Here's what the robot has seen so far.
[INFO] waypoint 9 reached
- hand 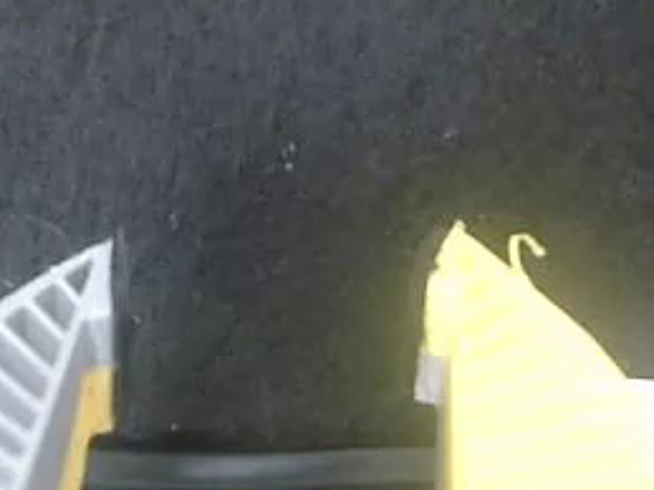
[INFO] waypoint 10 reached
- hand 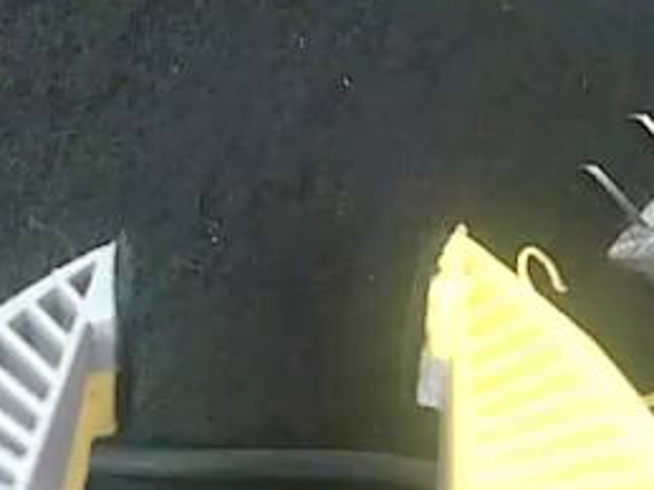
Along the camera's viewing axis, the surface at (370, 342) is 188 mm out.
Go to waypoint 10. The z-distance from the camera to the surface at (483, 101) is 201 mm.
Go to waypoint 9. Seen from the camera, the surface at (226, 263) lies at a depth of 145 mm.
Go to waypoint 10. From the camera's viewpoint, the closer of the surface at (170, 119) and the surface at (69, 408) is the surface at (69, 408).
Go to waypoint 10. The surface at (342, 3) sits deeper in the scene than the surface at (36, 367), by 95 mm.
